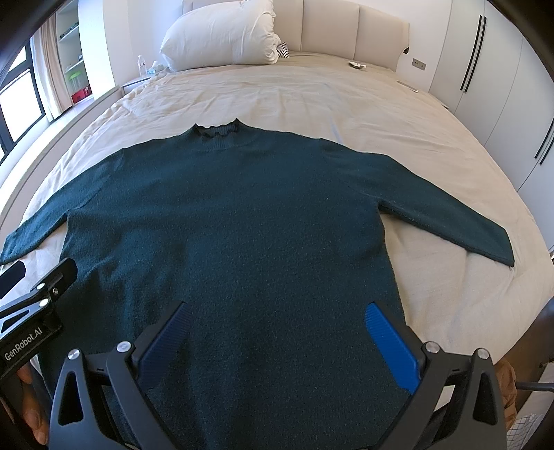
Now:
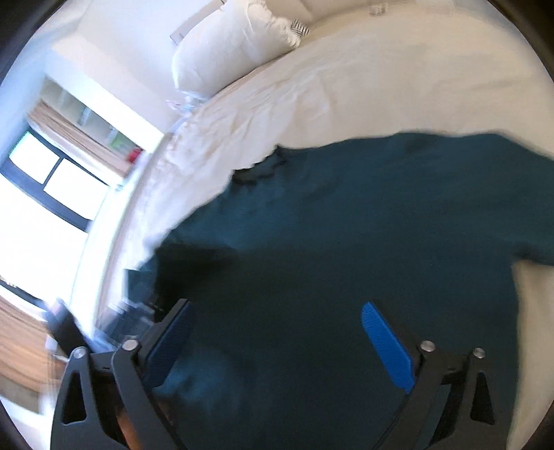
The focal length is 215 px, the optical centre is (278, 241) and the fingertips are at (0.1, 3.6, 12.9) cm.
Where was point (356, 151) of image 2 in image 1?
[290, 139]
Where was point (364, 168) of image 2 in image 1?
[292, 147]
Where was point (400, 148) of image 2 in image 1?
[318, 146]
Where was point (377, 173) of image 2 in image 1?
[299, 152]
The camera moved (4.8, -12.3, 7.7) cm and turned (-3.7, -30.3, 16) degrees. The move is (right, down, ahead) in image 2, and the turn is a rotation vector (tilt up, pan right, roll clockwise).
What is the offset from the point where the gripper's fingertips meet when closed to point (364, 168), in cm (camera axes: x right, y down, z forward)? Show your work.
Same point in image 1: (292, 147)
Lens distortion: noticeable, but triangulation still works here
With the camera's turn undone = (292, 147) rotated by (3.7, 30.3, -16) degrees = (386, 95)
Disparity in y = 95 - 168 = -73 px
Pixels from centre = 95 - 241 = -146 px
Depth = (focal length * move down - pixels from centre * move ahead) / disparity = (215 * (-12.3) - (-146) * 7.7) / (-73) = (-2644.5 - (-1124.2)) / (-73) = -1520.3 / (-73) = 20.8 cm
Right of the camera: about 9.2 cm
Down from the camera: about -7.8 cm
From the fingertips = (right, down, depth) - fingertips = (9.2, -7.8, 20.8) - (0.1, 3.6, 12.9) = (9.1, -11.4, 7.9) cm
Between the fingers? no
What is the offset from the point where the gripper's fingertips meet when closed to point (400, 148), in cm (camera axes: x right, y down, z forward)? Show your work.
Same point in image 1: (318, 146)
Lens distortion: noticeable, but triangulation still works here
With the camera's turn undone = (318, 146) rotated by (3.7, 30.3, -16) degrees = (422, 73)
Disparity in y = 73 - 148 = -75 px
Pixels from centre = 73 - 241 = -168 px
Depth = (focal length * move down - pixels from centre * move ahead) / disparity = (215 * (-12.3) - (-168) * 7.7) / (-75) = (-2644.5 - (-1293.6)) / (-75) = -1350.9 / (-75) = 18.0 cm
Right of the camera: about 12.5 cm
Down from the camera: about -9.5 cm
From the fingertips = (right, down, depth) - fingertips = (12.5, -9.5, 18.0) - (0.1, 3.6, 12.9) = (12.4, -13.1, 5.1) cm
Between the fingers? no
